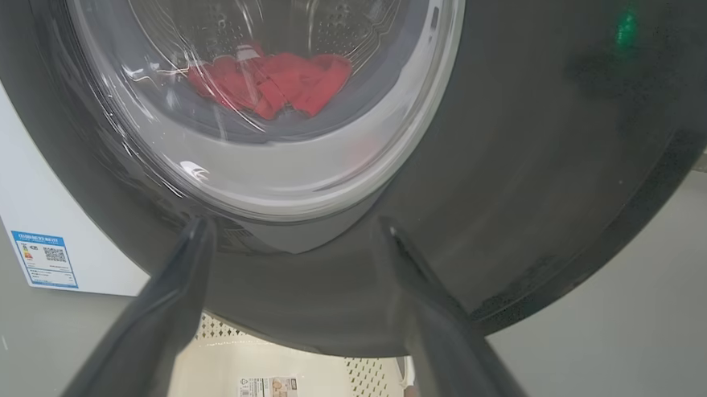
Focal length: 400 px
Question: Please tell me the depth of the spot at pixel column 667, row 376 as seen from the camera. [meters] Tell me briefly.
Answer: Maybe 0.683 m.

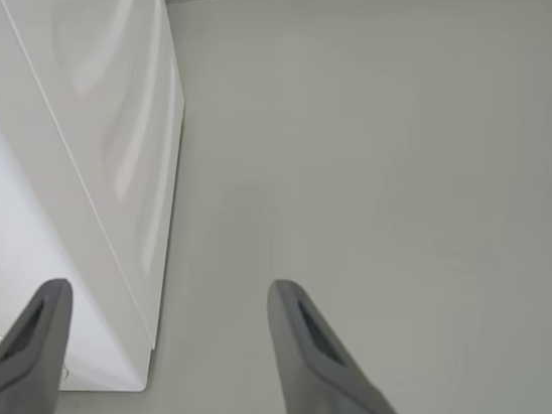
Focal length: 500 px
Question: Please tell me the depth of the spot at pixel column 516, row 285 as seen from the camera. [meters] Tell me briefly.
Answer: Maybe 0.458 m.

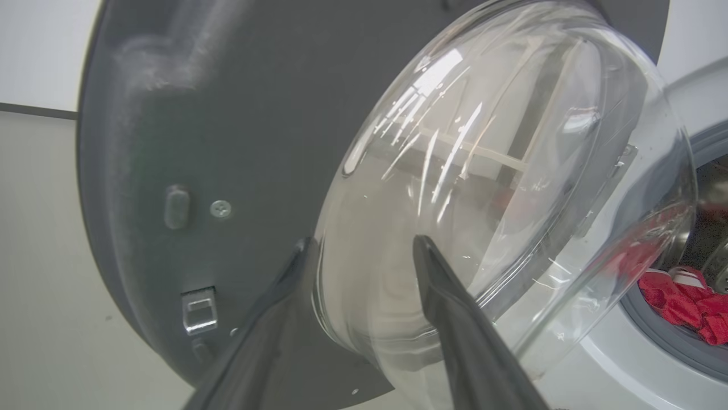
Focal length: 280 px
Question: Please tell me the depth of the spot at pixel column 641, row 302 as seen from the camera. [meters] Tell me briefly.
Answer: Maybe 0.356 m.

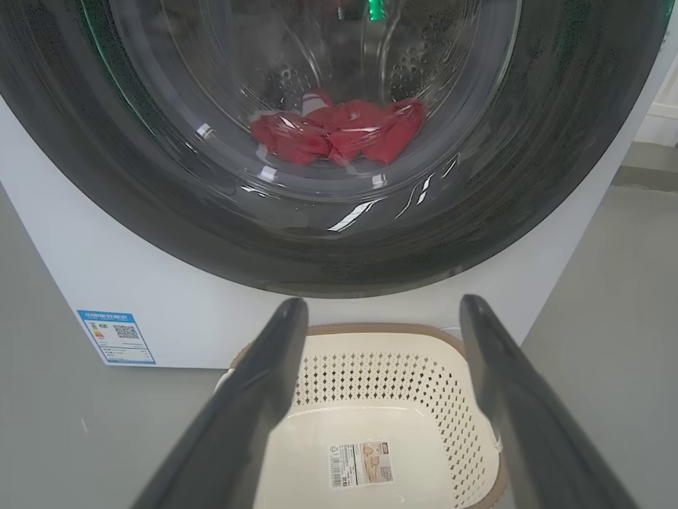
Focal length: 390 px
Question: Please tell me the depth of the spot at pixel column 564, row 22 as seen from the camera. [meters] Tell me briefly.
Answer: Maybe 0.233 m.

